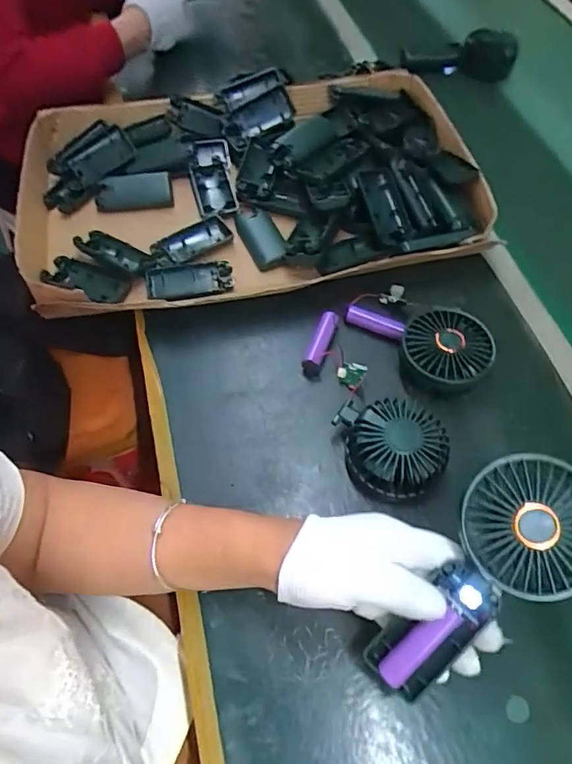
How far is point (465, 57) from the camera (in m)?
0.812
